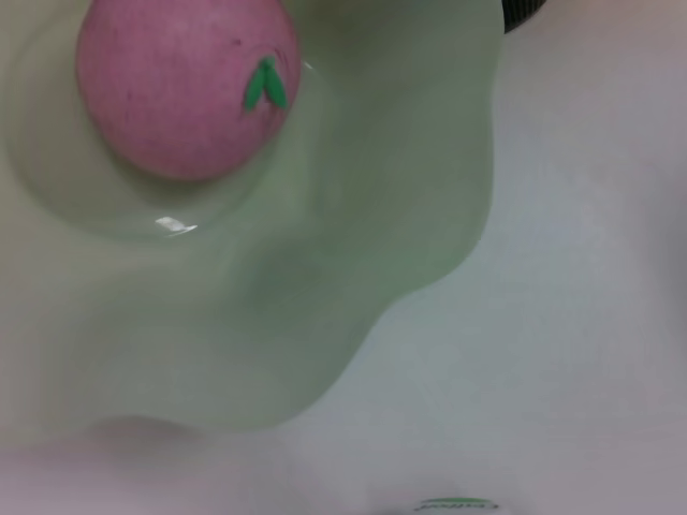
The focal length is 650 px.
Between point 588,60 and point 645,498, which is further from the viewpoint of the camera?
point 588,60

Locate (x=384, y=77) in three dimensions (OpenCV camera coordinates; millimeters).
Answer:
(16, -61, 220)

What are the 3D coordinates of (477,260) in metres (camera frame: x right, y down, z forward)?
(0.052, 0.000, 0.242)

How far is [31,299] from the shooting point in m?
0.207

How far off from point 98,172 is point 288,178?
0.064 m

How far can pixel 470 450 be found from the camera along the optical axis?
0.229 meters

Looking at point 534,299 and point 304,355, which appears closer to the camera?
point 304,355

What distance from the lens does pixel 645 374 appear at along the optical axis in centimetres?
24.5

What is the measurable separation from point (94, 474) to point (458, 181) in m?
0.145

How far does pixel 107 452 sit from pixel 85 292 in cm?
5.1

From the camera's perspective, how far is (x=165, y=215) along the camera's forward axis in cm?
22.4

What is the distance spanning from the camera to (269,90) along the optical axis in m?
0.191

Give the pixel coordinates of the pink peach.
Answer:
(184, 87)

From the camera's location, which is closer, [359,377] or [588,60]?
[359,377]

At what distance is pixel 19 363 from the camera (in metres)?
0.178

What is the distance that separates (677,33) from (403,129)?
0.148m

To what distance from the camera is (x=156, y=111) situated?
18.0 centimetres

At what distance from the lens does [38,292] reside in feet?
0.686
